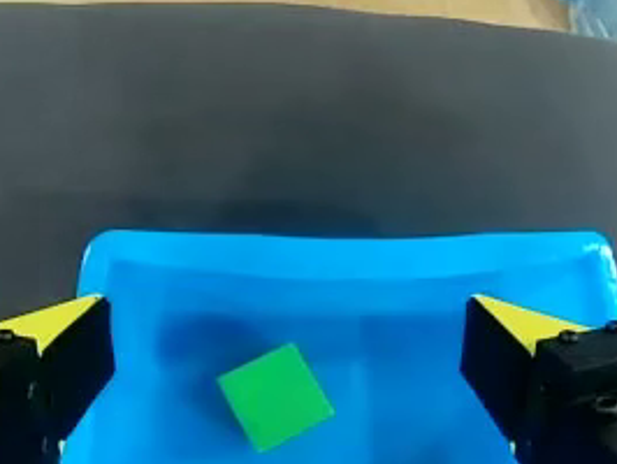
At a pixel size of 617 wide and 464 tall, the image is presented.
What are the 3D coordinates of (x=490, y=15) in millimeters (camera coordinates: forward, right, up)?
(1271, 544, 619)

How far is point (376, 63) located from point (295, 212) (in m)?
0.099

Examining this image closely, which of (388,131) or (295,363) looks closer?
(295,363)

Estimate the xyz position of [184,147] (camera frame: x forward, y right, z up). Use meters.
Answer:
(0.230, -0.060, 0.040)

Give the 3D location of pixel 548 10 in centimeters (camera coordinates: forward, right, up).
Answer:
(130.1, 77.0, 66.7)

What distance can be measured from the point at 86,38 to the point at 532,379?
27.4 cm

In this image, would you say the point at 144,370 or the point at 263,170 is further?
the point at 263,170

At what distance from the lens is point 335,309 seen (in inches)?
7.89

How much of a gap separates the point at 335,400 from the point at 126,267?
0.100m

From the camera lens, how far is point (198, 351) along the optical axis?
0.627ft

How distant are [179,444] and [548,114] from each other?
0.254 meters

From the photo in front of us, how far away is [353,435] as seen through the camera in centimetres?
18.6

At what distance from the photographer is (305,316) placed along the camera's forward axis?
20.0cm

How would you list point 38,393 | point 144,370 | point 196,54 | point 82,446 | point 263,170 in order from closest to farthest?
point 38,393
point 82,446
point 144,370
point 263,170
point 196,54

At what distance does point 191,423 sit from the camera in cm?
18.2

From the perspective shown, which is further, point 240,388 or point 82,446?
point 240,388

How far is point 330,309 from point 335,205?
51 mm

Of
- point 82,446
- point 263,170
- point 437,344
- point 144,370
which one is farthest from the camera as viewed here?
point 263,170

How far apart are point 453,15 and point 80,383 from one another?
1409 mm

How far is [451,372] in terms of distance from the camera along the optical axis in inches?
7.77

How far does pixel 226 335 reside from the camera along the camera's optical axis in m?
0.195

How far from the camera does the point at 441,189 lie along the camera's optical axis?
233 millimetres

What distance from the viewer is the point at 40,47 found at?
24.3cm
